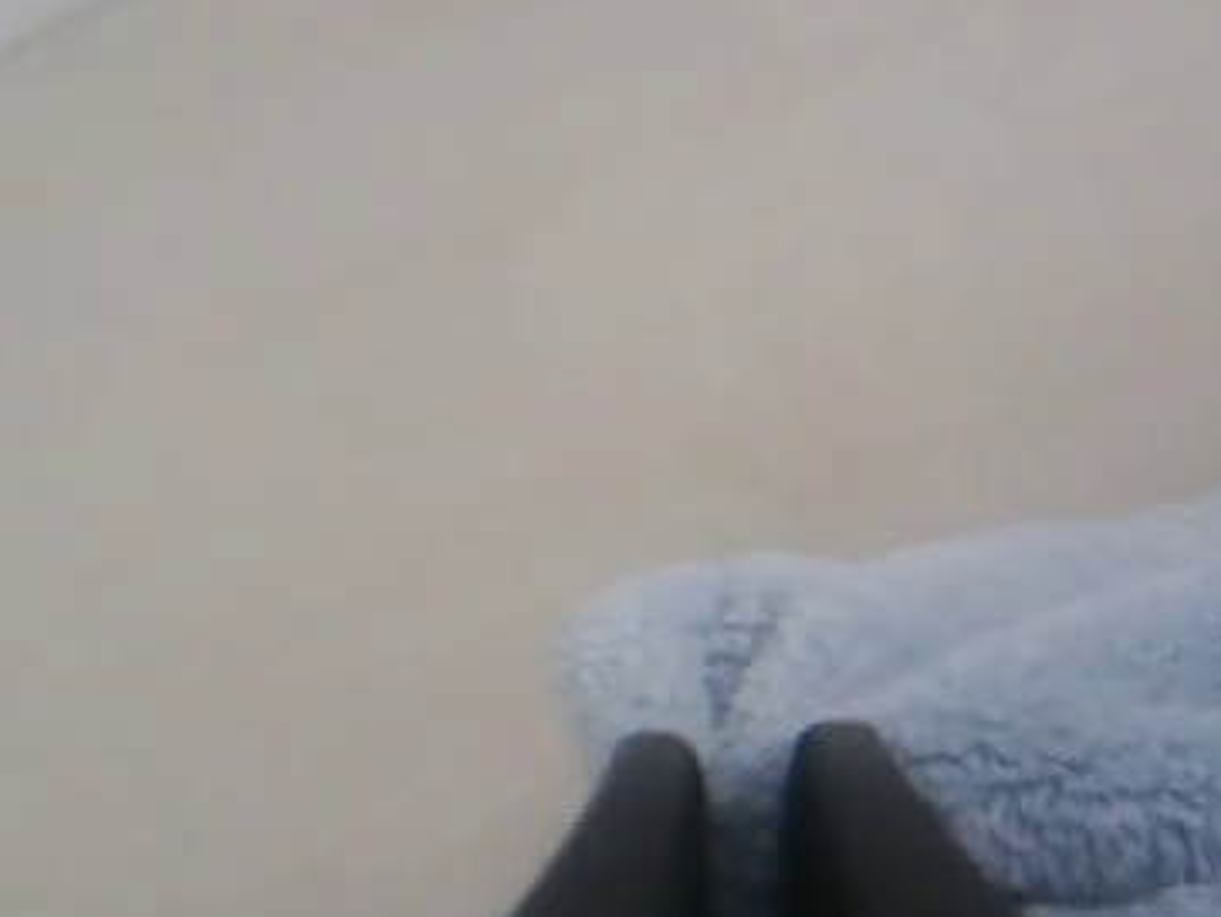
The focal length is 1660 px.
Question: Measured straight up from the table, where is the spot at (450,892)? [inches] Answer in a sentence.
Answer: Its height is 0.0 in.

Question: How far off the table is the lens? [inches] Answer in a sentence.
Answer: The camera is at 14.1 in.

